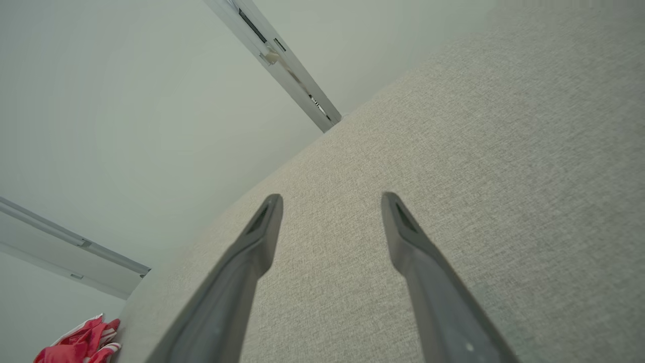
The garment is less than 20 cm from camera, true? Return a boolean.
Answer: false
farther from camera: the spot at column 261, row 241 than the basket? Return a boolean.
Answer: no basket visible
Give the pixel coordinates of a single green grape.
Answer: not in view
